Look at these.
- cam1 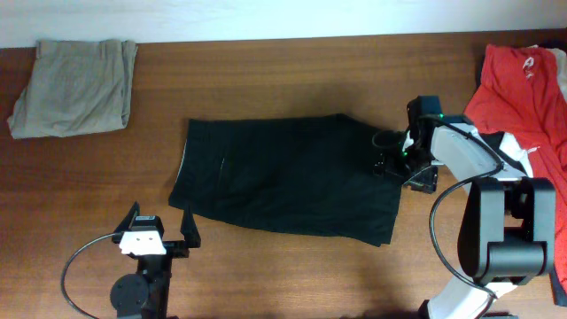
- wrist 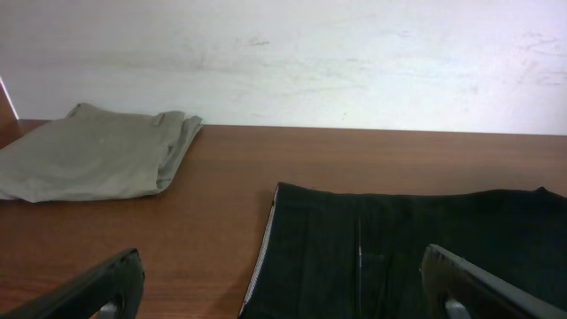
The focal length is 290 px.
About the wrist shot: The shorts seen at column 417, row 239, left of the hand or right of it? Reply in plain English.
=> With respect to the fingers, the shorts seen at column 417, row 239 is located on the right.
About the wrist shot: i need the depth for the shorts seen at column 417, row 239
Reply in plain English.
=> The z-distance from the camera to the shorts seen at column 417, row 239 is 13.5 inches.
